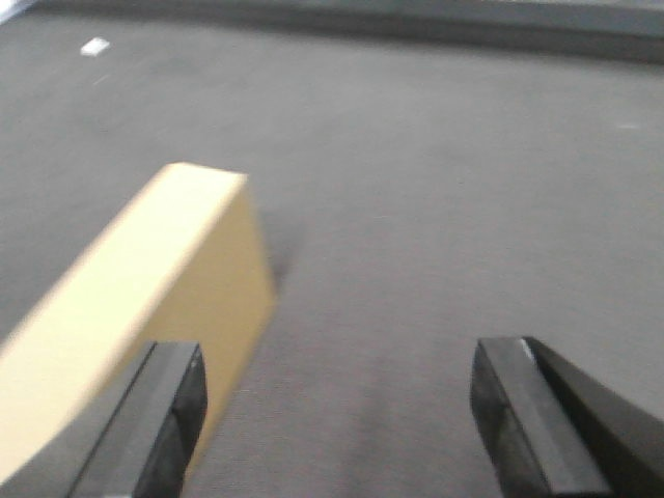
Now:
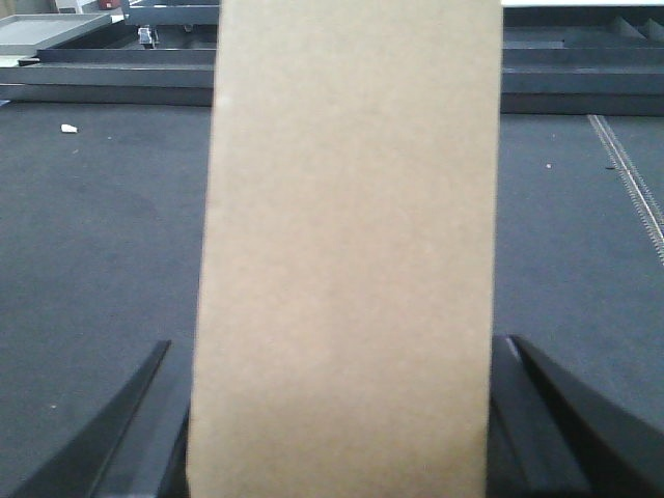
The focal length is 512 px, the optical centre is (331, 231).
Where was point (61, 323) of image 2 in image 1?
hidden
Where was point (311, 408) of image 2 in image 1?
out of view
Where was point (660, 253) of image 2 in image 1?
out of view
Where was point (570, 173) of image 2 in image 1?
out of view
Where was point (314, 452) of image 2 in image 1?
out of view
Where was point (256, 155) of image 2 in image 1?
out of view
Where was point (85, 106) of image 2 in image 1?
[116, 17]
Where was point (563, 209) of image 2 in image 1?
out of view
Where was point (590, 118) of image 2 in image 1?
out of view
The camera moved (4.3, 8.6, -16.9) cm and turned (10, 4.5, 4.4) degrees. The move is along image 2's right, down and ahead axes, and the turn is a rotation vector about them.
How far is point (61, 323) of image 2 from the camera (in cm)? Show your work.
Match in image 1: hidden, so can't triangulate
Estimated depth ≈ 57.5 cm
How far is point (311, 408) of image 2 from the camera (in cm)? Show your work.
Match in image 1: out of view, so can't triangulate
Estimated depth ≈ 8.6 cm
